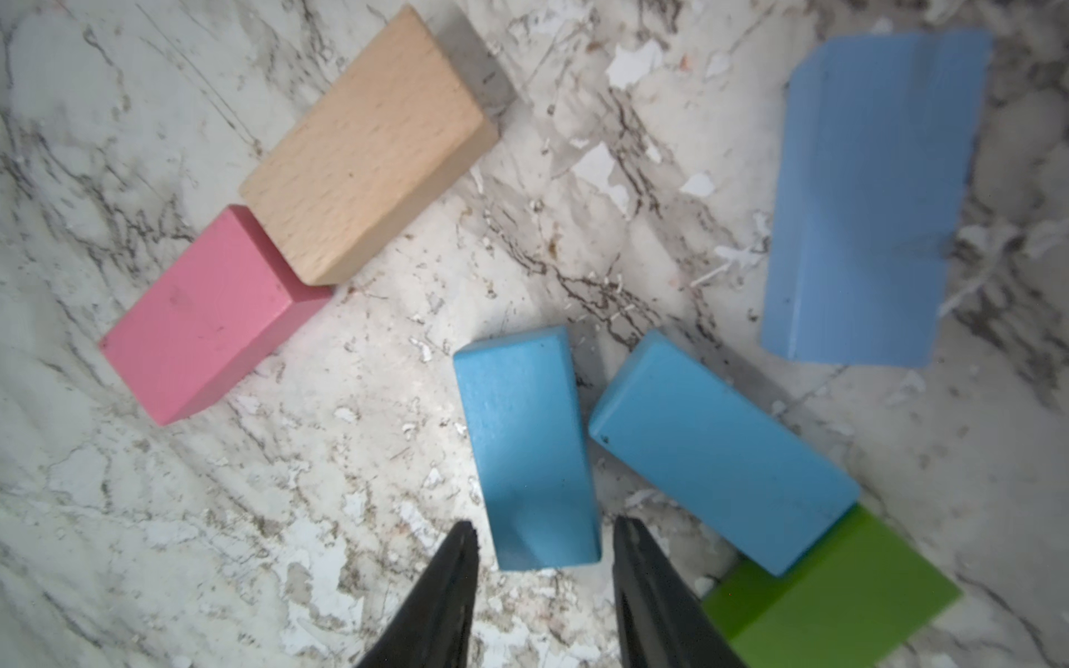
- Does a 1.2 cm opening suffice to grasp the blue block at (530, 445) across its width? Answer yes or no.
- No.
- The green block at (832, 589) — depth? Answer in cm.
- 9 cm.
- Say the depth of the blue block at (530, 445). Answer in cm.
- 9 cm.
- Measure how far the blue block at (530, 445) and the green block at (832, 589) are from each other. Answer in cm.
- 8 cm.
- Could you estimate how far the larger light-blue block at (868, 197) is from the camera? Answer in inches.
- 3 in.
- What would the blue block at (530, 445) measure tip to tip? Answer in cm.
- 6 cm.
